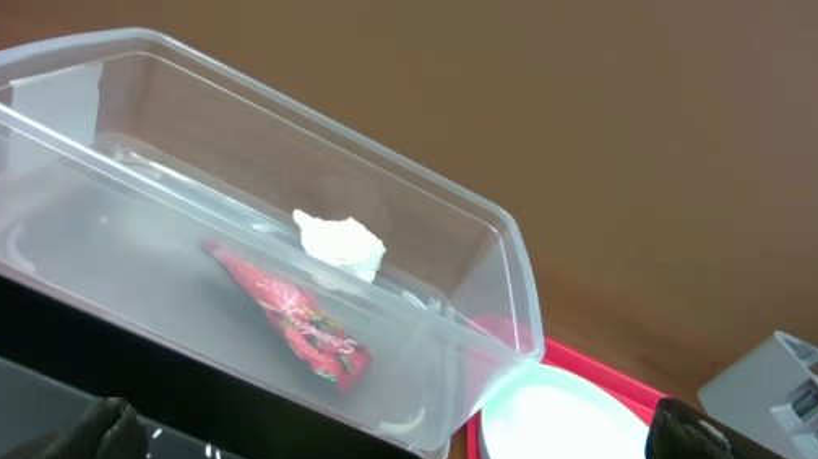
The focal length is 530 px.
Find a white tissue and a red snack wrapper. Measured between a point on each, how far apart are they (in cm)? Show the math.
White tissue: pixel (340, 244), depth ≈ 37.7 cm
Red snack wrapper: pixel (328, 351), depth ≈ 28.2 cm
Difference in the image plane ≈ 5.7 cm
Depth difference = 37.7 - 28.2 = 9.5 cm
Total distance = sqrt(difference in the image plane^2 + depth difference^2) = sqrt(5.7^2 + 9.5^2) = 11.1 cm
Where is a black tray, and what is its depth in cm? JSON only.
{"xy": [33, 357], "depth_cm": 24.5}
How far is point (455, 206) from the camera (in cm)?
41.2
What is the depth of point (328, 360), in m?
0.283
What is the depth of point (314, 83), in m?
0.578
